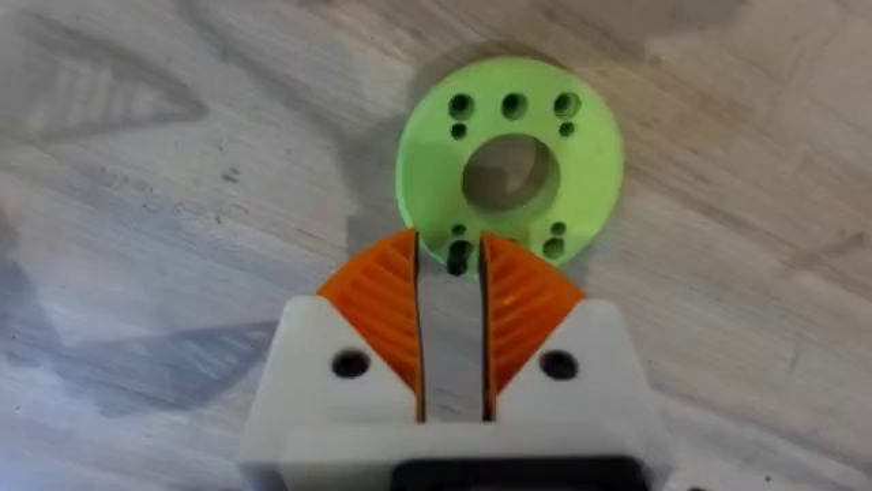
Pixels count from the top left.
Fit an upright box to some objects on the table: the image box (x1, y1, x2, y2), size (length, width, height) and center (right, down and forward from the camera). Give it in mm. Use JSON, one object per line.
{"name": "green ring disc", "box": [395, 57, 624, 274], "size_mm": [86, 78, 21], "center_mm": [29, -33, 199]}

